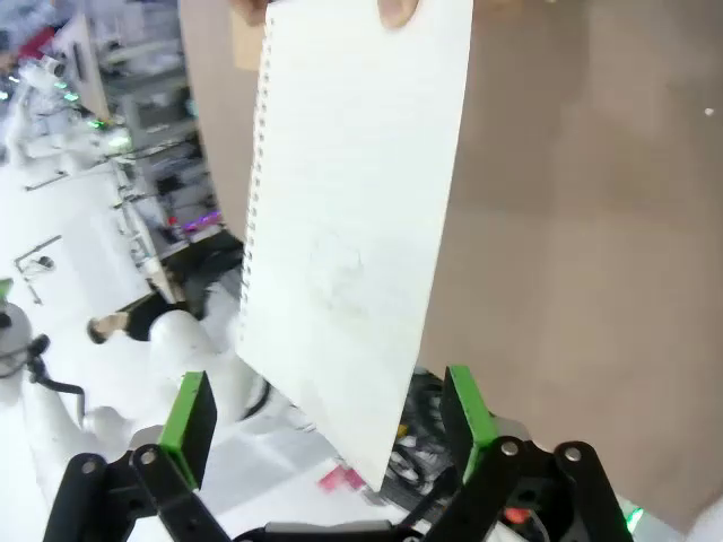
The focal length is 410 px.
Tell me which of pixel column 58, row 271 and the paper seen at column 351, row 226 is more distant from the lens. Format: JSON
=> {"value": "pixel column 58, row 271"}
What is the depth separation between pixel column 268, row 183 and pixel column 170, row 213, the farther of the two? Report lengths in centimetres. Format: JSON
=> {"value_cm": 255.8}
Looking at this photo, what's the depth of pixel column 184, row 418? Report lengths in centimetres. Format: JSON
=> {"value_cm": 11.5}
